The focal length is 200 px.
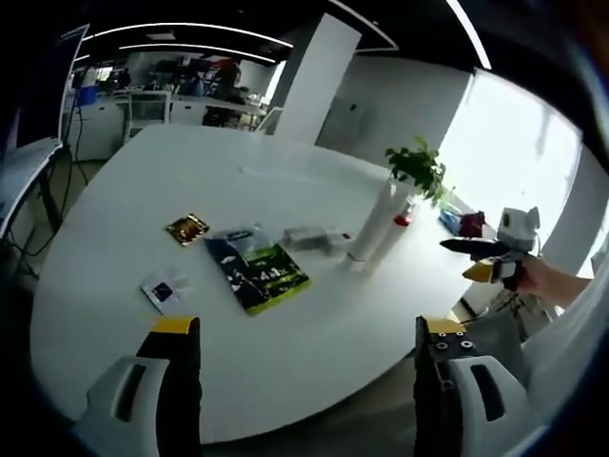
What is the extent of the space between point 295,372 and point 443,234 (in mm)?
940

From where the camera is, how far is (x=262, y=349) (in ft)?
0.653

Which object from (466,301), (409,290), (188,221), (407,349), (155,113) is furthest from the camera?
(466,301)

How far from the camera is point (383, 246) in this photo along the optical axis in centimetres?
35.2

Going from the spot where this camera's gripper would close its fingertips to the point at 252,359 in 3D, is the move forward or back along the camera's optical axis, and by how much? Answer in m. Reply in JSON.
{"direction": "forward", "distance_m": 0.061}

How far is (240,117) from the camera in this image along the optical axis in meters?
3.463

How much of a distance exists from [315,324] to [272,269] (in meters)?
0.106

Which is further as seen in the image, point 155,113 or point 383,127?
point 383,127

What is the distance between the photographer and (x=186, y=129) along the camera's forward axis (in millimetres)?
768

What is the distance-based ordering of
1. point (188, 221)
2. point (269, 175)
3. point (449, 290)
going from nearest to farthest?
point (188, 221), point (449, 290), point (269, 175)

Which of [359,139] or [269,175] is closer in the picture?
[269,175]

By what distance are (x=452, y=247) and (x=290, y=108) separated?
289.9 centimetres

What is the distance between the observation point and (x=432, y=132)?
6.864 feet

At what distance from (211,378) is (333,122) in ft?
13.331

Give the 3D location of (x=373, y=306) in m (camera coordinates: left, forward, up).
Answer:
(-0.112, 0.316, -0.135)

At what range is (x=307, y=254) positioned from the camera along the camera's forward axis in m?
0.368

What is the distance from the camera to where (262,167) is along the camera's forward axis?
2.090ft

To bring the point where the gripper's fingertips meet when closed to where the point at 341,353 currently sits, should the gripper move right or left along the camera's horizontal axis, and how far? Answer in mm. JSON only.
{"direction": "right", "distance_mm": 45}

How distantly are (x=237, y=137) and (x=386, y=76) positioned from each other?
10.310 feet

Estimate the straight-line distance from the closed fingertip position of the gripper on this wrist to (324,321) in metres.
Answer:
0.161

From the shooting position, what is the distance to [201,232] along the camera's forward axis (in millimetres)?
308

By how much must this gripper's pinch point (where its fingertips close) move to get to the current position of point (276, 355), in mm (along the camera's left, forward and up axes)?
(35, 75, -99)

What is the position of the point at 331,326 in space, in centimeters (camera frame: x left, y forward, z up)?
(-3.2, 25.9, -13.9)

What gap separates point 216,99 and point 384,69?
9.430 feet

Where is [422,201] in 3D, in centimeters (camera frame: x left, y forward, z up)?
(-77.9, 122.0, 18.2)

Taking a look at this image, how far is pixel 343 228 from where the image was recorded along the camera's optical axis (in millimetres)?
492
